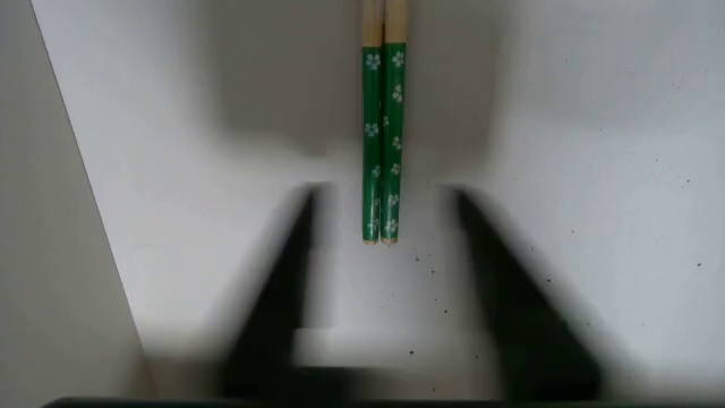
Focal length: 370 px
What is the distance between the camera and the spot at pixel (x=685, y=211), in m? 0.147
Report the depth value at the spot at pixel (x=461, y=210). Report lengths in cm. 14.5
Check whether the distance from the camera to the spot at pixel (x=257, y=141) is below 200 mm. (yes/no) yes
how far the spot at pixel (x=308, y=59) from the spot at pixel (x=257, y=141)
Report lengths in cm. 3.6
